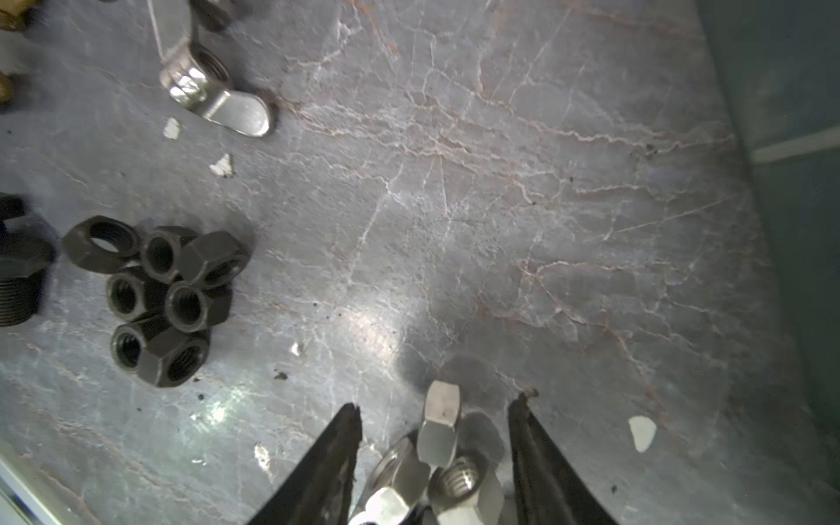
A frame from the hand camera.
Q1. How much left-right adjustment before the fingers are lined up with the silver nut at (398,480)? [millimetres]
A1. left: 10 mm

